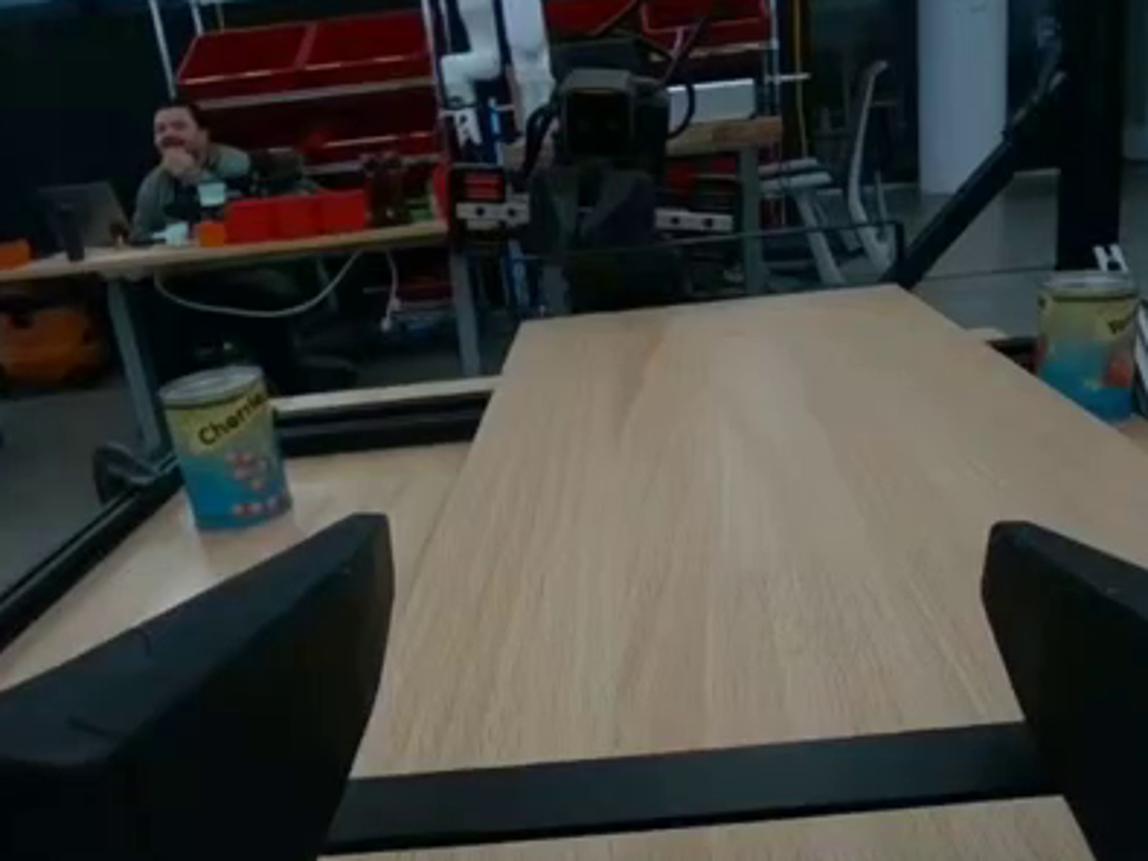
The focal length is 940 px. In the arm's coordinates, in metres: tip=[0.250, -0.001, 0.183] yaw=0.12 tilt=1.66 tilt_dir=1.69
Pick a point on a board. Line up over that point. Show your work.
Board: pixel (736, 490)
Going straight down, the gripper lands: below the picture
Error right in the picture ~ 0.016 m
Error up in the picture ~ 0.152 m
Picture right, in the arm's axes = (cos(yaw), sin(yaw)) = (cos(0.12), sin(0.12)) = (0.993, 0.120)
Picture up, in the arm's axes = (-sin(yaw), cos(yaw)) = (-0.120, 0.993)
Move = error right * picture right + error up * picture up = 0.016 * (0.993, 0.120) + 0.152 * (-0.120, 0.993) = (-0.002, 0.153) m
Target = tip + move = (0.250, -0.001) + (-0.002, 0.153) = (0.248, 0.152) m
Distance to move = sqrt((-0.002)**2 + 0.153**2) = 0.153 m
Already lined up (within 0.02 m)? 0.153 >= 0.02, so no
